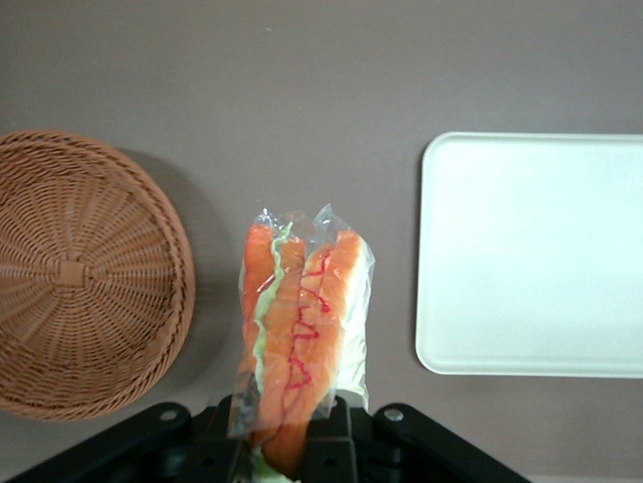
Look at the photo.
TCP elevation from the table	27 centimetres
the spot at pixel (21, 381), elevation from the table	3 centimetres
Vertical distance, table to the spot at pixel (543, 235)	0 centimetres
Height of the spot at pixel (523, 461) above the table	0 centimetres
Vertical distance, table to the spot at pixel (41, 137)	6 centimetres
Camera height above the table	43 centimetres
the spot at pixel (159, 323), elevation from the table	2 centimetres
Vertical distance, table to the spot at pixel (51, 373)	2 centimetres
